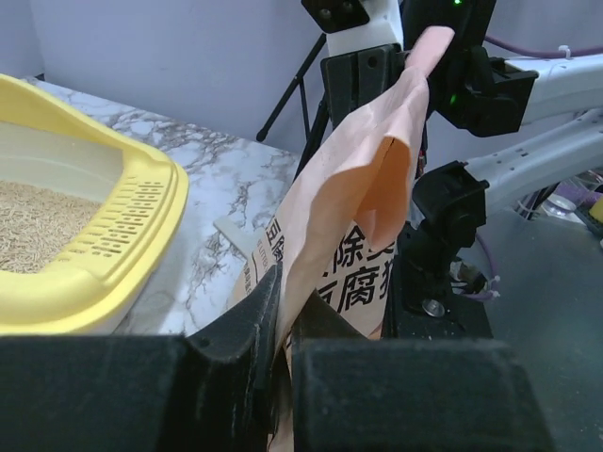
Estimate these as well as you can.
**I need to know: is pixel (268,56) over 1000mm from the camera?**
no

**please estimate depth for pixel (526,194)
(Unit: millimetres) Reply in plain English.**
I'd say 444mm.

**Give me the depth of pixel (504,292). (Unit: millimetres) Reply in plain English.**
It's about 531mm away.

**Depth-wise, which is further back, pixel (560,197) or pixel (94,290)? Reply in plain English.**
Pixel (560,197), by depth.

